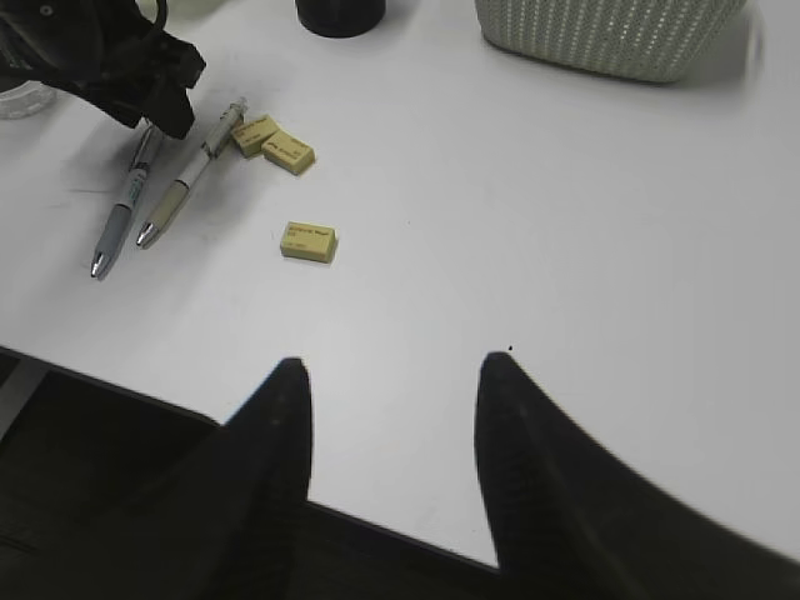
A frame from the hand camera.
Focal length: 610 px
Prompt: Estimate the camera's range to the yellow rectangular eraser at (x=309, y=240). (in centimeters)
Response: Roughly 37.6 cm

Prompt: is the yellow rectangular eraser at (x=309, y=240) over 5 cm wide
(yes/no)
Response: No

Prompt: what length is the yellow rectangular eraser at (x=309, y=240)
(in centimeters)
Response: Roughly 3.4 cm

